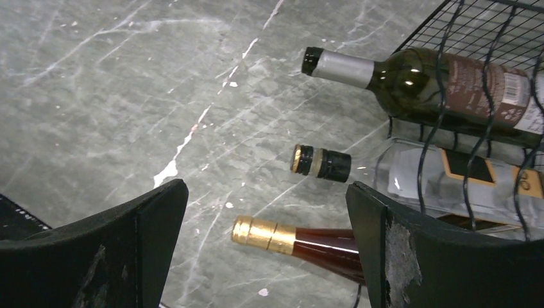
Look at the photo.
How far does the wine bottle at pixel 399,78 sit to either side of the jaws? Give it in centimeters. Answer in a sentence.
Relative to the jaws, the side-to-side position of the wine bottle at pixel 399,78 is 12.3 cm right.
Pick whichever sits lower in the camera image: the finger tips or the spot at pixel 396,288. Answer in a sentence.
The spot at pixel 396,288 is lower in the camera image.
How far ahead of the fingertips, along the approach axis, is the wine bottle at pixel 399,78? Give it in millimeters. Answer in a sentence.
Measured along the approach axis, the fingertips are short of the wine bottle at pixel 399,78 by 145 mm.
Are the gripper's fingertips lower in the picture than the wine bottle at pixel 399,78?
Yes.
